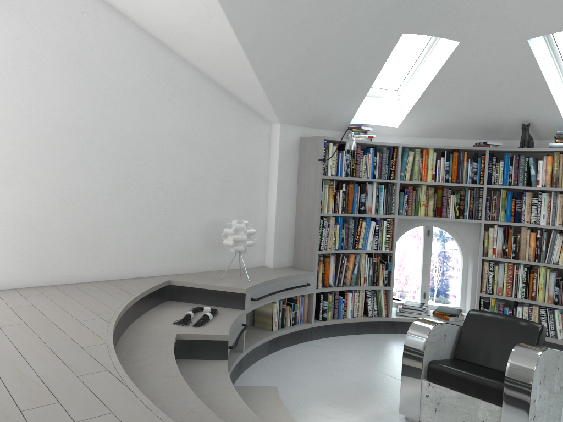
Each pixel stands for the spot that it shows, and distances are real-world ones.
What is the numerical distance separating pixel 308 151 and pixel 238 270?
4.56ft

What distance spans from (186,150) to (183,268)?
1.08 meters

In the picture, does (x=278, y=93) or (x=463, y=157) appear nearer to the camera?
(x=278, y=93)

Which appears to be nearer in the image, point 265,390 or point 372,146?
point 265,390

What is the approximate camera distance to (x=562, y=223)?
15.9ft

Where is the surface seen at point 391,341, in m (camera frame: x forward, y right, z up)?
(5.01, 1.13, -1.49)

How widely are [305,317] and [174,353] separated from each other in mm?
2199

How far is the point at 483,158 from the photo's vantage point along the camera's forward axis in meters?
5.19

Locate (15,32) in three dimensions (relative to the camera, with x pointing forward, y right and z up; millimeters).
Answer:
(3464, -1893, 1168)

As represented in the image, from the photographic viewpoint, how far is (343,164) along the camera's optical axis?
5027 mm

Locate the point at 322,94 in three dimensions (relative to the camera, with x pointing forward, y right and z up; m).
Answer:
(4.69, 0.39, 0.98)

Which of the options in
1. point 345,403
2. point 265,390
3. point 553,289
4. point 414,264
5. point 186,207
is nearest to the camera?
point 265,390

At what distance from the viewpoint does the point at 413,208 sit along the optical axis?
5.33 meters

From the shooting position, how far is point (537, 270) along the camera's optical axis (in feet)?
16.1

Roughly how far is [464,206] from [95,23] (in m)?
4.02

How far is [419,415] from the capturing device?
322cm

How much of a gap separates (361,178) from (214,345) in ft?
8.30

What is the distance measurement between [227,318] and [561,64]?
388 cm

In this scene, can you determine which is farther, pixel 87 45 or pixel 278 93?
pixel 278 93

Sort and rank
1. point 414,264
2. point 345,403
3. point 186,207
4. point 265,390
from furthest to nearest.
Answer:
point 414,264 → point 186,207 → point 345,403 → point 265,390

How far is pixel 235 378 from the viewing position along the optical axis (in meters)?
3.78

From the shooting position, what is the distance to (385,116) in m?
5.39

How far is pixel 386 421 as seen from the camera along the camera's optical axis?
10.7 feet
